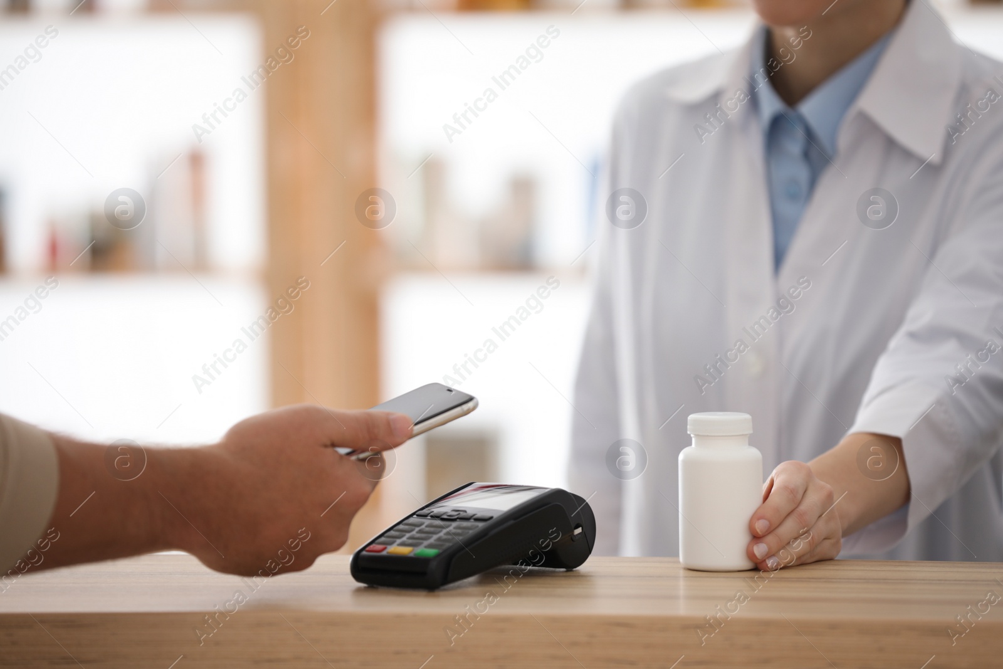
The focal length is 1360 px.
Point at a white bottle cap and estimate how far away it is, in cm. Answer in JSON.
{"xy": [719, 423], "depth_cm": 87.3}
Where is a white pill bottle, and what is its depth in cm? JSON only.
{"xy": [717, 491], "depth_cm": 87.8}
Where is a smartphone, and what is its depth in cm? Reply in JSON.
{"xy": [424, 410], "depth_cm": 90.3}
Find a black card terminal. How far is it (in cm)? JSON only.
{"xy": [479, 536], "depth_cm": 84.5}
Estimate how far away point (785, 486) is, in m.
0.908
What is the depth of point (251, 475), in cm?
85.5
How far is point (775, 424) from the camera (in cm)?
128.0
